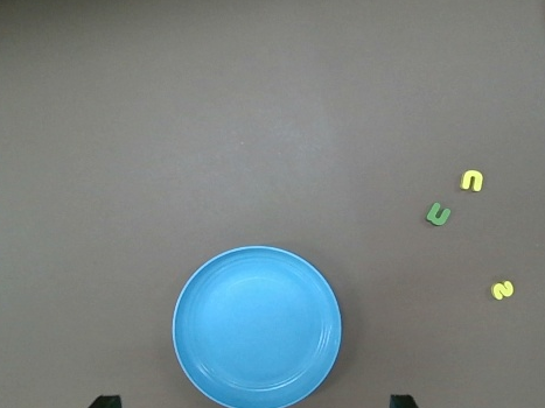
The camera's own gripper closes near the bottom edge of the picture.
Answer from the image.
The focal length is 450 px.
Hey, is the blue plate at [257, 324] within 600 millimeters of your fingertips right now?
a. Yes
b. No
a
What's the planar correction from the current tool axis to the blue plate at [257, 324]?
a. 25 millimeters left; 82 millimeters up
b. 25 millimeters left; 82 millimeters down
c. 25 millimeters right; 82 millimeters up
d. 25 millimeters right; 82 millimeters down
b
